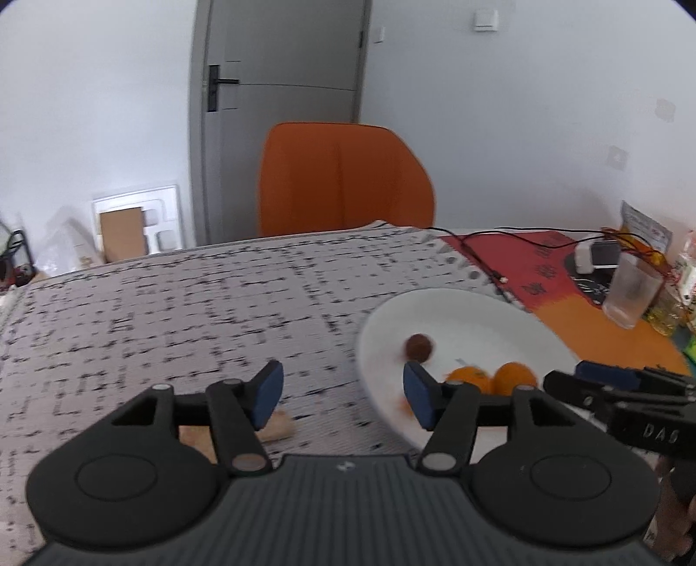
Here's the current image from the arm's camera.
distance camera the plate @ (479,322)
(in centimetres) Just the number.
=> 30.0
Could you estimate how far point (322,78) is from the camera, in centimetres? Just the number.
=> 136.7
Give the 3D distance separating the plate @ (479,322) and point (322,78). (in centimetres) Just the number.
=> 154.5
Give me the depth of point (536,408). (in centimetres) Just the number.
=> 8.0
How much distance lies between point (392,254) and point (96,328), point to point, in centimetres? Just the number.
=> 37.5
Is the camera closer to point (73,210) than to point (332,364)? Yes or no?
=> no
